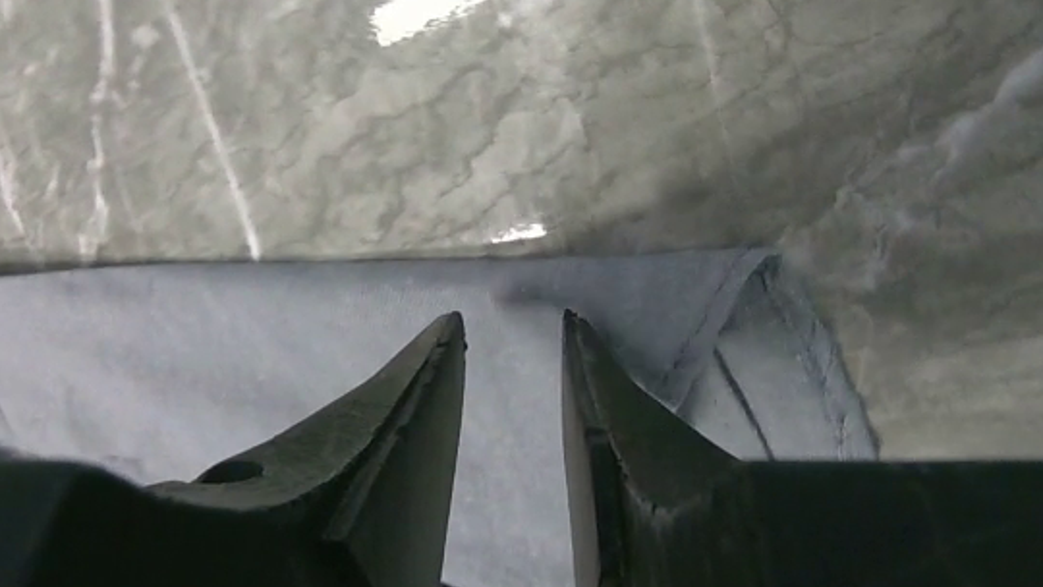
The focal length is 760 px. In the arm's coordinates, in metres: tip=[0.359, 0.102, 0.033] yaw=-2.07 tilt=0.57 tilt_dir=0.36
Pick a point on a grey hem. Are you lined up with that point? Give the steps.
Grey hem: pixel (194, 342)
Going straight down, the gripper lands at: (549, 289)
Error right in the picture ≈ -0.118 m
Error up in the picture ≈ -0.051 m
Picture right, in the arm's axes = (cos(yaw), sin(yaw)) = (cos(-2.07), sin(-2.07)) = (-0.479, -0.878)
Picture up, in the arm's axes = (-sin(yaw), cos(yaw)) = (0.878, -0.479)
Move = error right × picture right + error up × picture up = -0.118 × (-0.479, -0.878) + (-0.051) × (0.878, -0.479) = (0.012, 0.128) m
Target = tip + move = (0.359, 0.102) + (0.012, 0.128) = (0.371, 0.230) m
Length of the move = √(0.012² + 0.128²) = 0.129 m
Lined up (within 0.02 m)? 0.129 ≥ 0.02, so no
